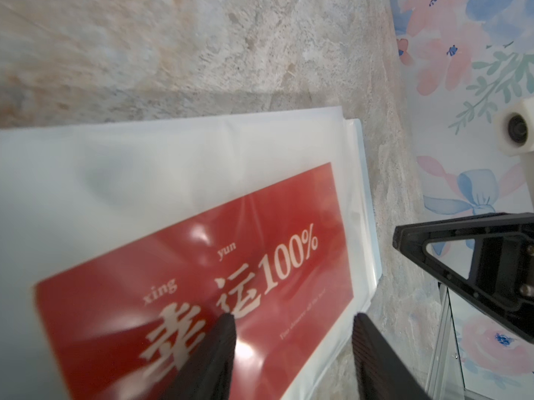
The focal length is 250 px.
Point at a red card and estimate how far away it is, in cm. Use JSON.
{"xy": [253, 259], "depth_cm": 11.0}
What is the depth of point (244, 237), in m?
0.11
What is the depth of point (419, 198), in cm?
38.3
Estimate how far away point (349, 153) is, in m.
0.20
